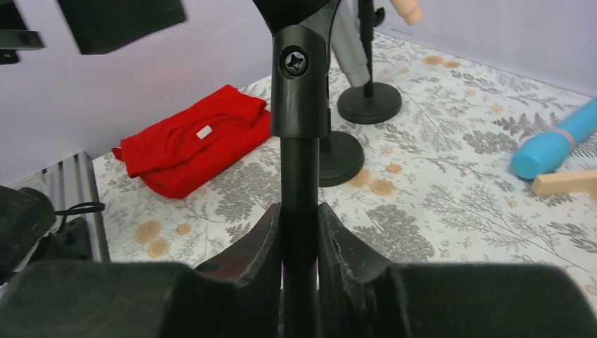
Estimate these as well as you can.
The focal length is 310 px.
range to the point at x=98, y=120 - 59 centimetres
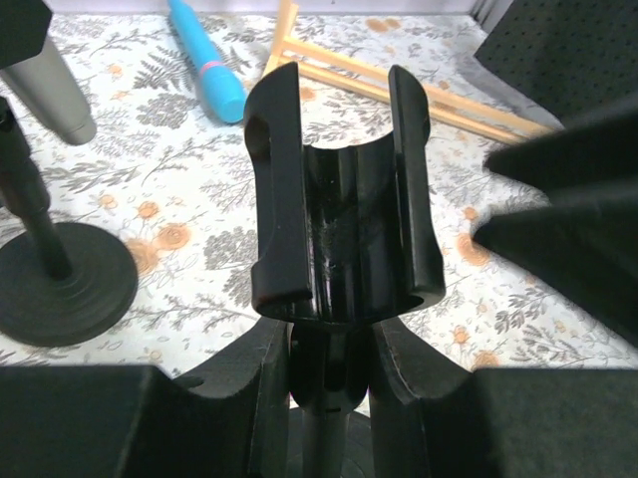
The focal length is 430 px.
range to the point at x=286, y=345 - 10 centimetres
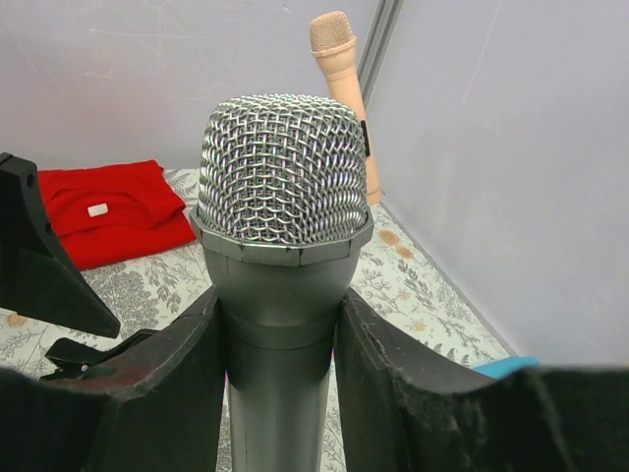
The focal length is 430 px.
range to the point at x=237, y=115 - 10 centimetres
